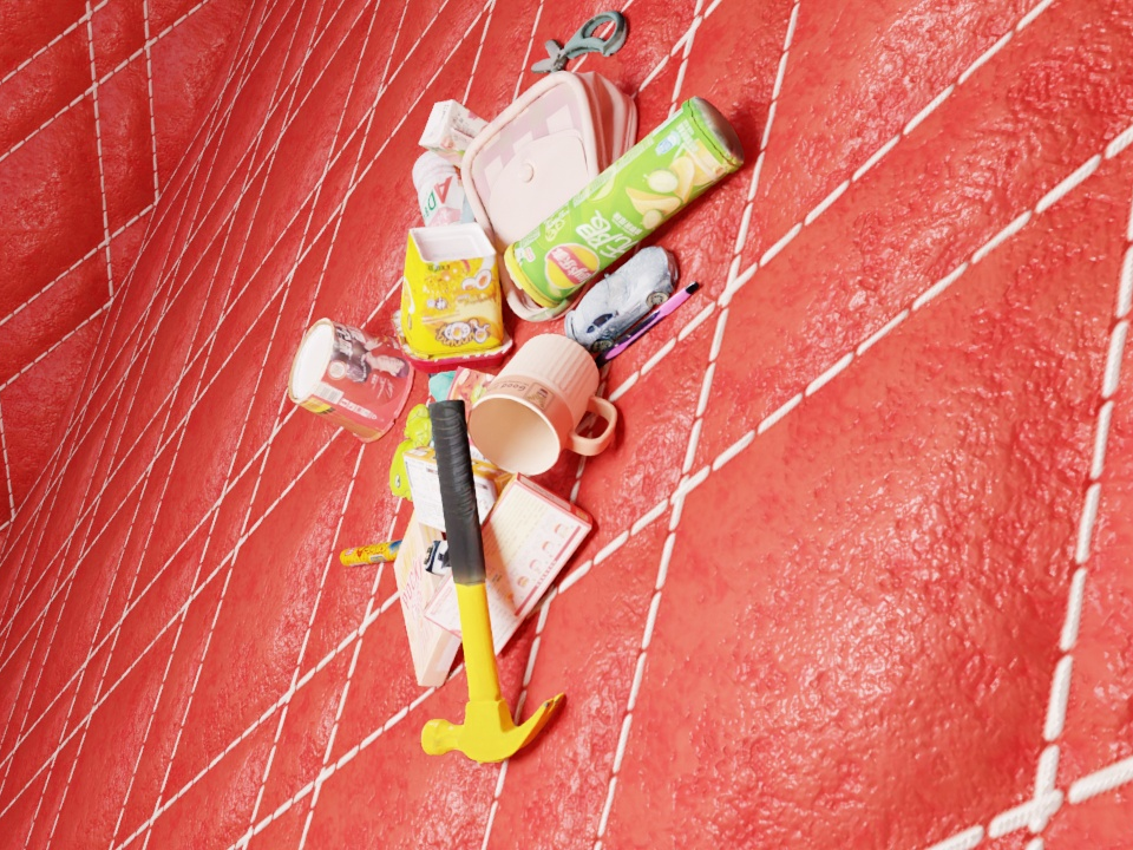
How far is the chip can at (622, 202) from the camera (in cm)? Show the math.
Opposite edges: (521, 291), (728, 121)
Physical size across the line of sight ≈ 23.3 cm
Size in pixels = √((728 - 521)² + (291 - 121)²) = 268 px
Focal length ≈ 1080 px
Depth = focal length × physical size / size in pixels = 1080 × 23.3 / 268 = 93.9 cm
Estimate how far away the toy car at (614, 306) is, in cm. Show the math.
Opposite edges: (574, 340), (673, 255)
Physical size across the line of sight ≈ 11.6 cm
Size in pixels = √((673 - 574)² + (340 - 255)²) = 130 px
Depth = focal length × physical size / size in pixels = 1080 × 11.6 / 130 = 96.4 cm
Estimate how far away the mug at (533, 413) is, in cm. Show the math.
Opposite edges: (467, 416), (617, 416)
Physical size across the line of sight ≈ 12.9 cm
Size in pixels = 617 - 467 = 150 px
Depth = focal length × physical size / size in pixels = 1080 × 12.9 / 150 = 92.9 cm
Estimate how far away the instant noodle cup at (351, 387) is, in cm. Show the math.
Opposite edges: (297, 350), (404, 407)
Physical size across the line of sight ≈ 14.6 cm
Size in pixels = √((404 - 297)² + (407 - 350)²) = 121 px
Depth = focal length × physical size / size in pixels = 1080 × 14.6 / 121 = 130.3 cm
